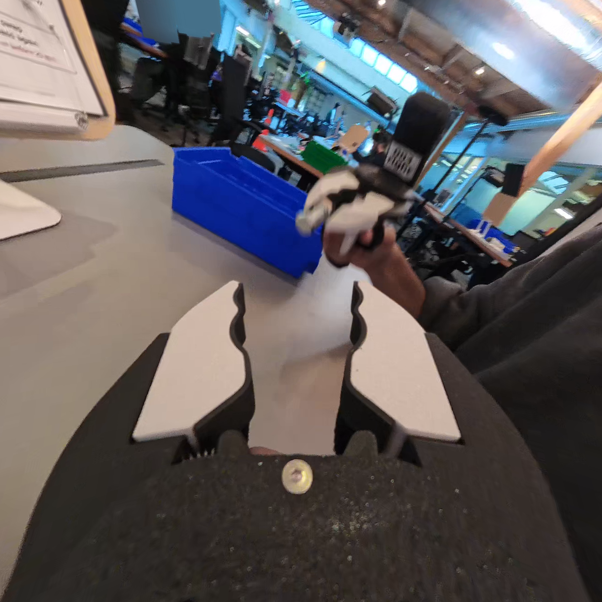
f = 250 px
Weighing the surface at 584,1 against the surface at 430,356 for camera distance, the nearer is the surface at 430,356.
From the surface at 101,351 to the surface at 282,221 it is 11.9 inches.
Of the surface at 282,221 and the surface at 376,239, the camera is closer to the surface at 376,239.
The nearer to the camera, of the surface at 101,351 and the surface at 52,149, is the surface at 101,351.
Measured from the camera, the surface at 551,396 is 8.9 inches away.
